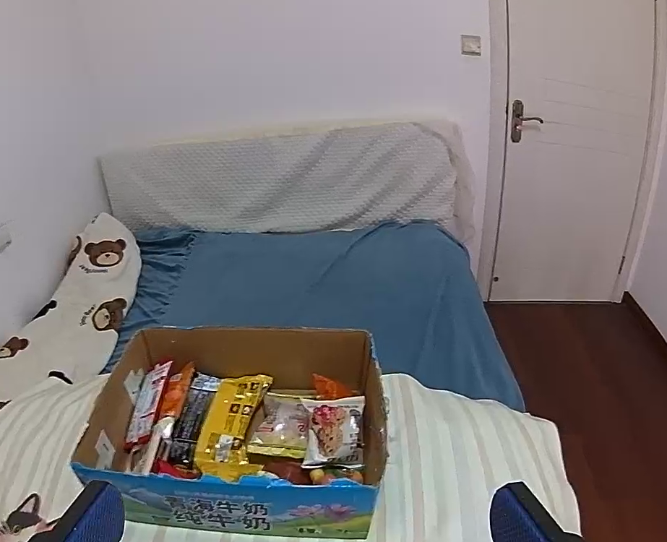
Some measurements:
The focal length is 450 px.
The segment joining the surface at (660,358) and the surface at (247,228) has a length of 205 centimeters.
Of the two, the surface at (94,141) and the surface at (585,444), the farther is the surface at (94,141).
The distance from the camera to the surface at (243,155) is 174 centimeters.
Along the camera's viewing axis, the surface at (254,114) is 172 centimeters out.
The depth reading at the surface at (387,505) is 46 centimeters.
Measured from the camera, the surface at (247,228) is 186 centimeters away.
